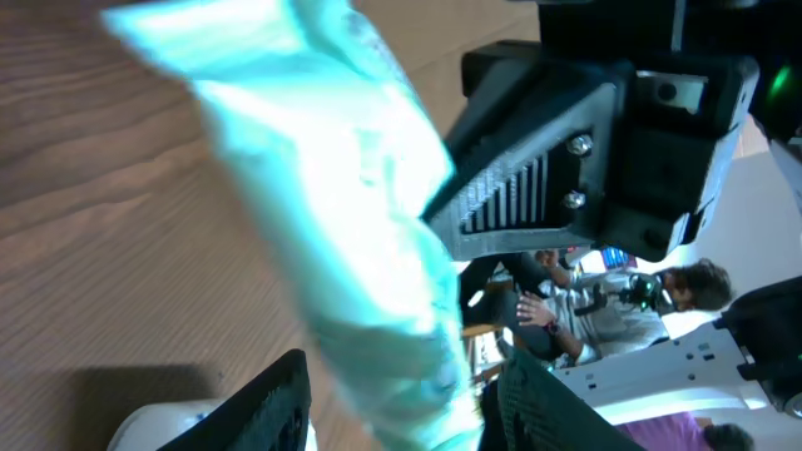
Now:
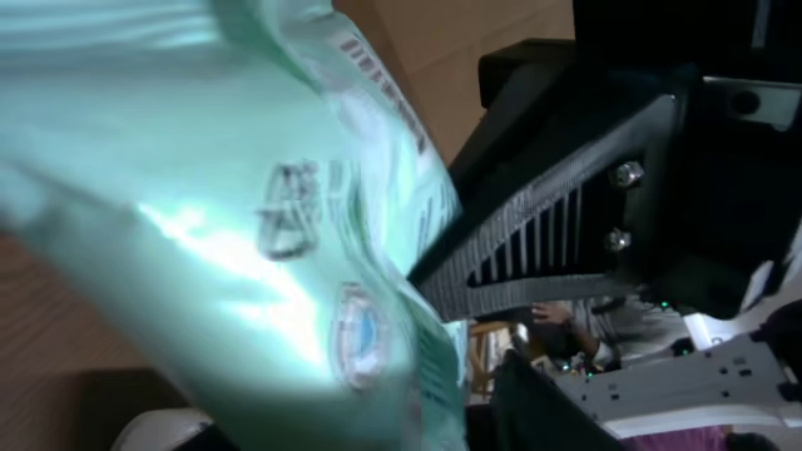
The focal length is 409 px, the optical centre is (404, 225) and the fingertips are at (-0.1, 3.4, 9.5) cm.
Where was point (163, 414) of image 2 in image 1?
[160, 407]
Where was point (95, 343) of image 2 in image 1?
[92, 341]
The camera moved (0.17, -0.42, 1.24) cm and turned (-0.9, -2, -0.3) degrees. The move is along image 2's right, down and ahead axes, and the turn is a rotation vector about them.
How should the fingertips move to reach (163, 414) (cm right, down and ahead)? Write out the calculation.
Same point in image 1: (160, 407)
Lens distortion: small
Corrected for the turn = (160, 407) rotated by (0.9, 2, 0.3) degrees = (180, 395)
Disparity in y = 395 − 414 = -19 px
Pixels from centre = 395 − 225 = 170 px
Depth = (focal length × move down − pixels from centre × move ahead) / disparity = (409 × (-0.42) − 170 × 1.24) / (-19) = (-171.78 − 210.8) / (-19) = -382.58 / (-19) = 20.1 cm
Right of the camera ≈ -12.0 cm
Down from the camera ≈ 9.4 cm
From the fingertips = (right, down, depth) − fingertips = (-12.0, 9.4, 20.1) − (-0.1, 3.4, 9.5) = (-11.9, 6.0, 10.6) cm
Would the fingertips close on that exact spot? no
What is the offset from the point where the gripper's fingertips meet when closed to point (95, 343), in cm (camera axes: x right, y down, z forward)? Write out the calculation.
Same point in image 1: (92, 341)
Lens distortion: small
Corrected for the turn = (92, 341) rotated by (0.9, 2, 0.3) degrees = (115, 330)
Disparity in x = 115 − 95 = 20 px
Pixels from centre = 115 − 404 = -289 px
Depth = (focal length × move right − pixels from centre × move ahead) / disparity = (409 × 0.17 − (-289) × 1.24) / 20 = (69.53 − (-358.36)) / 20 = 427.89 / 20 = 21.4 cm
Right of the camera ≈ -16.4 cm
Down from the camera ≈ 6.3 cm
From the fingertips = (right, down, depth) − fingertips = (-16.4, 6.3, 21.4) − (-0.1, 3.4, 9.5) = (-16.3, 2.9, 11.9) cm
Would the fingertips close on that exact spot? no
